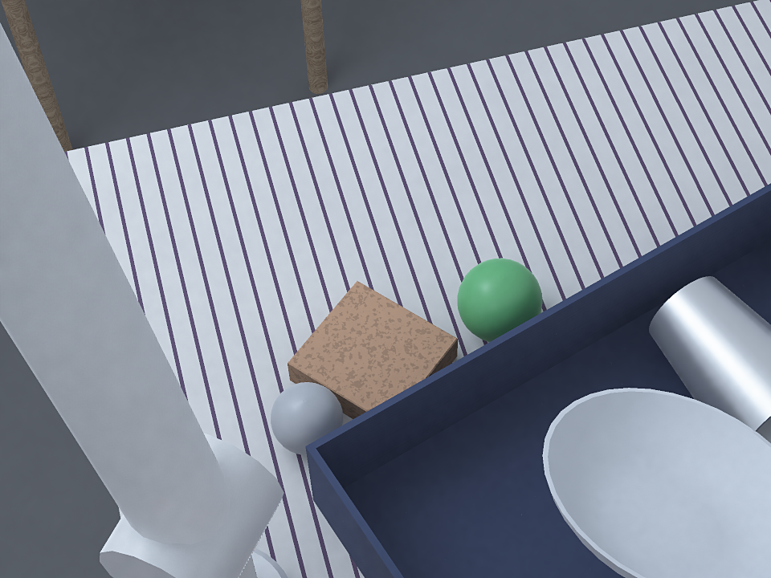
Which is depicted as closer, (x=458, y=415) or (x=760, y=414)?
(x=760, y=414)

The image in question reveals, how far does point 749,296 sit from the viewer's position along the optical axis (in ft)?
3.219

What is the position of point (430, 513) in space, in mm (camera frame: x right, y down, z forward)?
(28, 141, 897)

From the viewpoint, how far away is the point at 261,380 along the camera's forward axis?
37.62 inches

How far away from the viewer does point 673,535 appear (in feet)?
2.665

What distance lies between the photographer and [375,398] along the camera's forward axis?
3.015 feet

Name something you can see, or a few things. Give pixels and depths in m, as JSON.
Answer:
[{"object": "ball", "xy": [304, 415], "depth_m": 0.890}, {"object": "bowl", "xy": [662, 485], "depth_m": 0.844}]

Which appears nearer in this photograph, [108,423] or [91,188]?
[108,423]

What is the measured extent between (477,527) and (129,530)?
265mm

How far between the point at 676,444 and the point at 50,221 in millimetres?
473

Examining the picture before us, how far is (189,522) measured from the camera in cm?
68.2

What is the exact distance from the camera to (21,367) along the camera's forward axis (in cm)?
184.4

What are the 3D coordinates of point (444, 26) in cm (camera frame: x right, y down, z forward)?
(8.9, -39.6, 215.9)

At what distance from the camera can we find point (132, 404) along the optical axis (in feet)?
1.974

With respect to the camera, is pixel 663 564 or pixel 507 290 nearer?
pixel 663 564

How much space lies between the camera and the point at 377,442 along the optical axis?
886 mm

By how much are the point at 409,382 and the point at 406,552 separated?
11.1cm

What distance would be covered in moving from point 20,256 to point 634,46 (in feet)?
2.314
